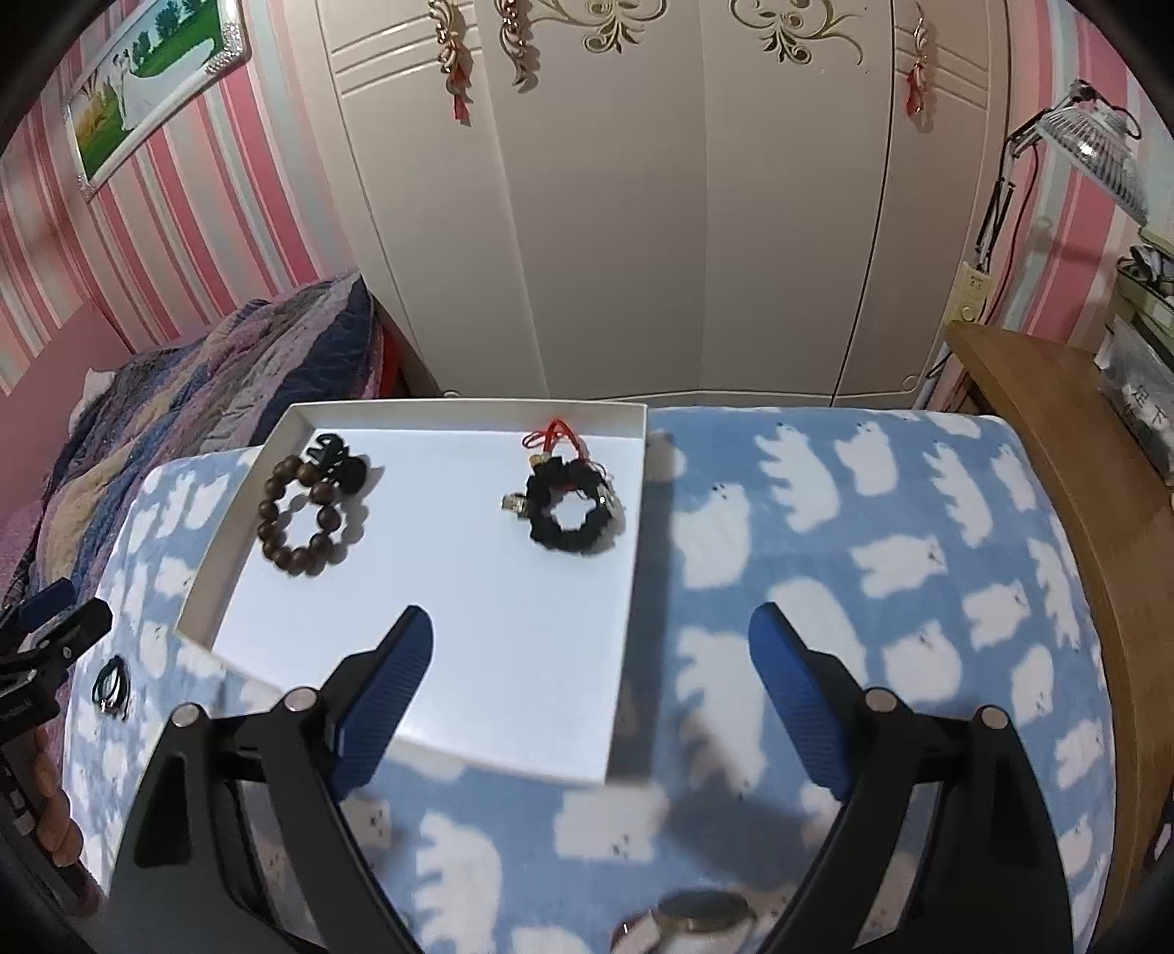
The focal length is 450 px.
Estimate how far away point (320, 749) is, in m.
0.06
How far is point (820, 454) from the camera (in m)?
0.31
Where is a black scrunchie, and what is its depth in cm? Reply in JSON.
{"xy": [552, 475], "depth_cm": 30.2}
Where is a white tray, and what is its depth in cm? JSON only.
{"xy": [519, 690], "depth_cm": 23.6}
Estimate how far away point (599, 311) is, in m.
1.02
